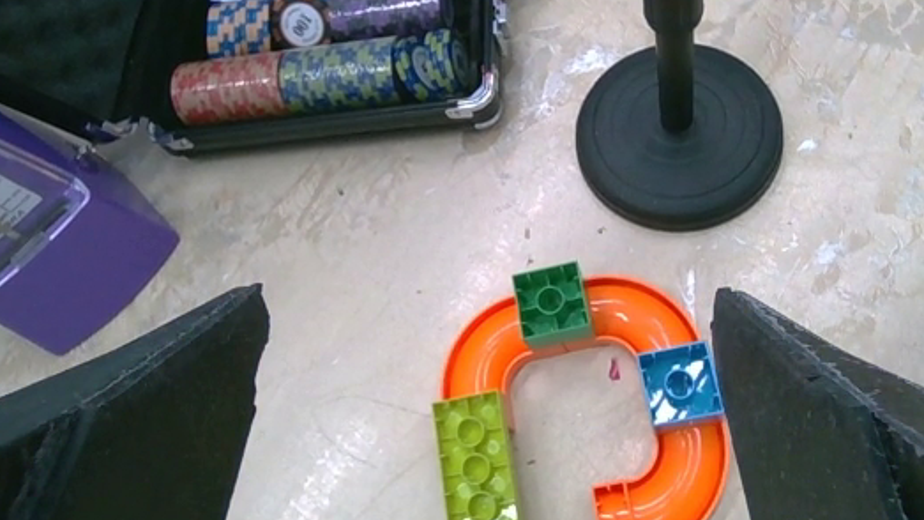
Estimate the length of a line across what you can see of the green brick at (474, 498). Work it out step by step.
Real size ≈ 3.0 cm
Edges: (446, 503), (514, 493)
Size in pixels = sqrt((514 - 446)^2 + (503 - 493)^2) = 69 px
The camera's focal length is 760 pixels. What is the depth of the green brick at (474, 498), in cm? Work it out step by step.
Distance = focal length * real size / size in pixels = 760 * 3.0 / 69 = 33.0 cm
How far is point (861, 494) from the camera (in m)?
0.083
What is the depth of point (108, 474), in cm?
9.1
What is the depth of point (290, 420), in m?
0.385
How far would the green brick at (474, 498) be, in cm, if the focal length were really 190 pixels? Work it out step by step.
Distance = focal length * real size / size in pixels = 190 * 3.0 / 69 = 8.3 cm
